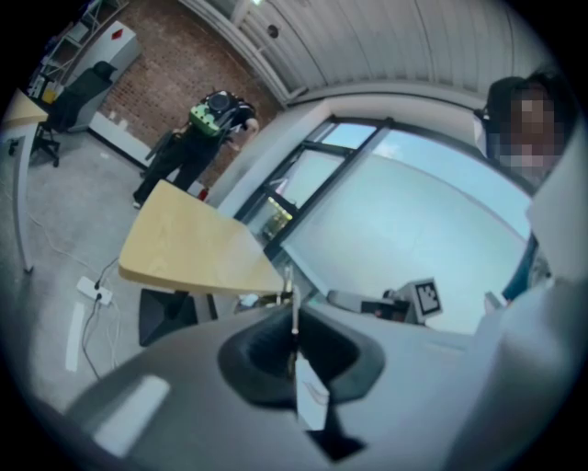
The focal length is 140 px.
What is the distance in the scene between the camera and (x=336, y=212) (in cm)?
105.4

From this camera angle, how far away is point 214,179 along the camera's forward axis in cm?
227.0

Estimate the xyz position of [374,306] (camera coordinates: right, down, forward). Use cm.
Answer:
(11.7, 10.7, 17.7)

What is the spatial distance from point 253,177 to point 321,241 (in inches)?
44.39

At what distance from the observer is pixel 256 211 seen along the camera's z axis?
68.54 inches

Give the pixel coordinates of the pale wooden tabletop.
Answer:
(193, 254)

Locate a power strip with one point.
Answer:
[94, 292]

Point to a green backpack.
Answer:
[207,130]

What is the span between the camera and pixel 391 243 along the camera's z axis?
75.6cm

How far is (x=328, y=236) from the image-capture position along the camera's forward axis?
1.017 metres

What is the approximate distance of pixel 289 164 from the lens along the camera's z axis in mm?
1629

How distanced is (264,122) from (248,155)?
1001 millimetres

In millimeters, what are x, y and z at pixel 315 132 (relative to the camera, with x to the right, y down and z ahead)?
(265, -1355, 1568)

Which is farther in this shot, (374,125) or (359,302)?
(374,125)

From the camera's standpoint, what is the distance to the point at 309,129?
1.552 meters

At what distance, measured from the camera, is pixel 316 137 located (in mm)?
1590

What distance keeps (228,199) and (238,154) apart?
4.368 ft

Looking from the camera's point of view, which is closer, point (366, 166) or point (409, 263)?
point (409, 263)

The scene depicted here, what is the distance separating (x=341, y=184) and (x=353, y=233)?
1.551 ft

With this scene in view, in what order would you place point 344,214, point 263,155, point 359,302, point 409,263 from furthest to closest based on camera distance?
point 263,155 → point 344,214 → point 409,263 → point 359,302
